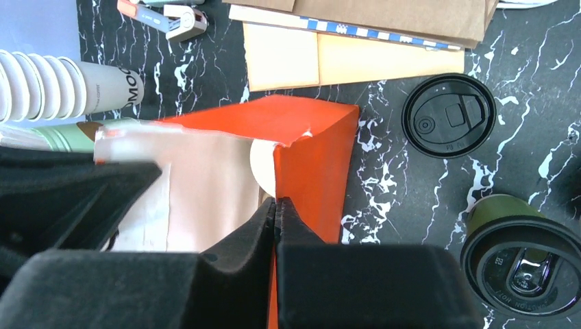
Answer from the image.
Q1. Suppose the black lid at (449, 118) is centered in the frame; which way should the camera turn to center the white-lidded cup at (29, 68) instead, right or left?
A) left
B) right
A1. A) left

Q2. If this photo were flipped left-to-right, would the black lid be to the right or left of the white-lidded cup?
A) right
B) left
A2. B) left

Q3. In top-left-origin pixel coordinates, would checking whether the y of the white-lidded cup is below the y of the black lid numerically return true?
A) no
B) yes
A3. B) yes

